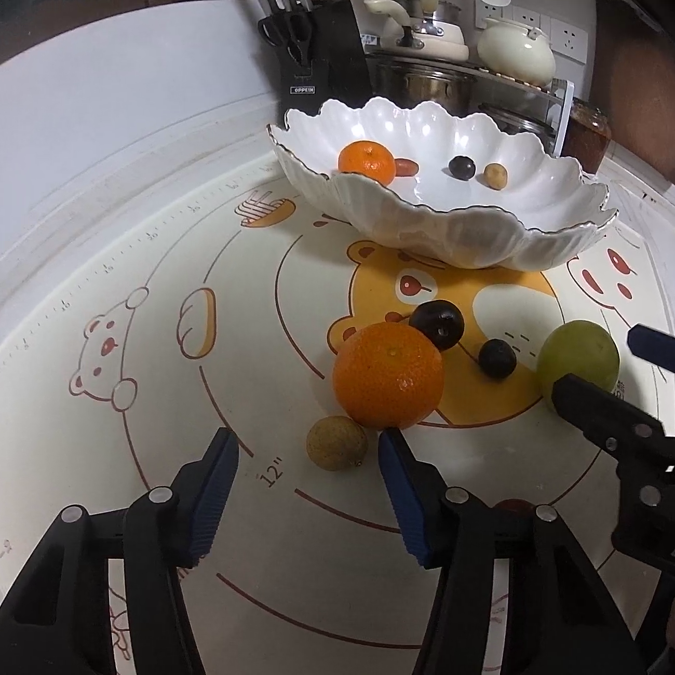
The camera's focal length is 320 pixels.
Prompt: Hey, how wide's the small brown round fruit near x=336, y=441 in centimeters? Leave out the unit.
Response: 2.3

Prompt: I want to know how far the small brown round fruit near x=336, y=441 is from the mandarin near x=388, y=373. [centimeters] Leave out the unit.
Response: 3.1

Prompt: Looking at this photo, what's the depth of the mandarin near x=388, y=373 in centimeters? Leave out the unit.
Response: 11.3

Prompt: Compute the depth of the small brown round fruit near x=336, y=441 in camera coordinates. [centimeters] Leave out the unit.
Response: 11.5

